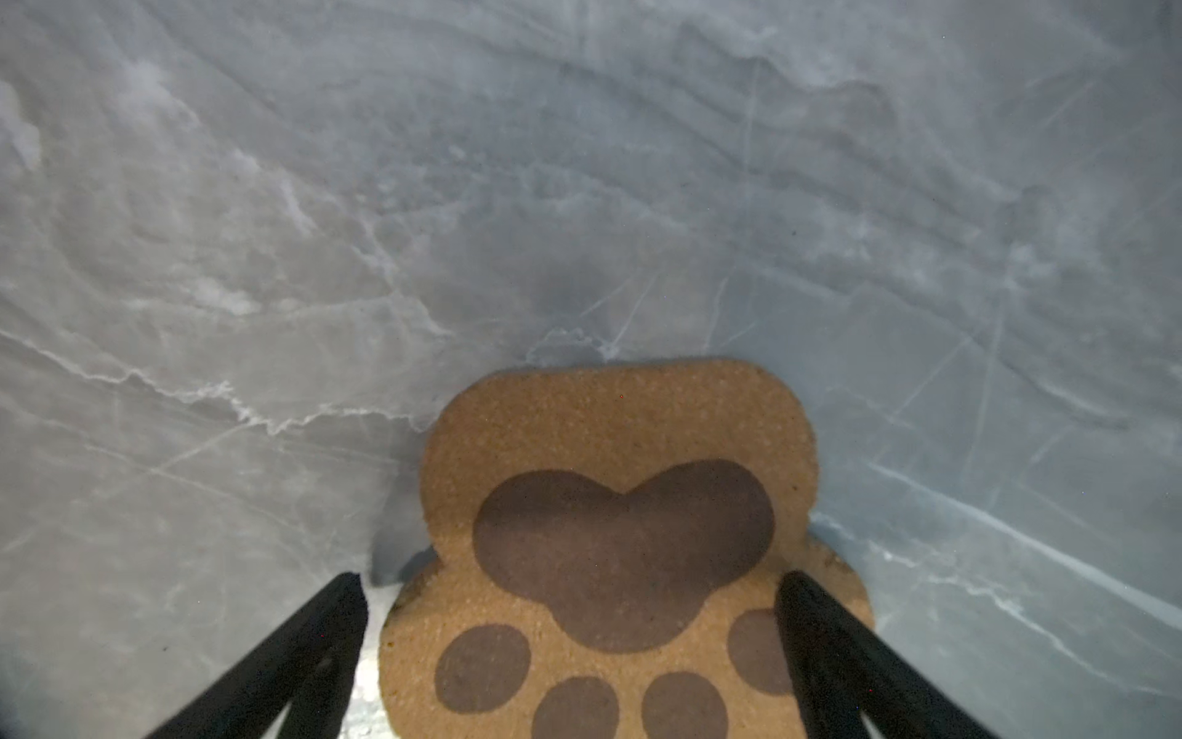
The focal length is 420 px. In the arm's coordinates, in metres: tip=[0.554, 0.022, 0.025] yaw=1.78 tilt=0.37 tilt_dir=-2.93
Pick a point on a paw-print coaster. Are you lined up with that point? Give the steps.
Paw-print coaster: pixel (614, 512)
Spot straight below the gripper: (572, 589)
Gap right in the picture ~ 0.010 m
Gap up in the picture ~ 0.017 m
Picture right, in the arm's axes = (cos(yaw), sin(yaw)) = (cos(1.78), sin(1.78)) = (-0.208, 0.978)
Picture up, in the arm's axes = (-sin(yaw), cos(yaw)) = (-0.978, -0.208)
Move = gap right * picture right + gap up * picture up = 0.010 * (-0.208, 0.978) + 0.017 * (-0.978, -0.208) = (-0.019, 0.006) m
Goal = tip + move = (0.554, 0.022) + (-0.019, 0.006) = (0.535, 0.028) m
Length of the move = sqrt((-0.019)**2 + 0.006**2) = 0.01992 m
Lined up (within 0.02 m)? 0.01992 < 0.02, so yes
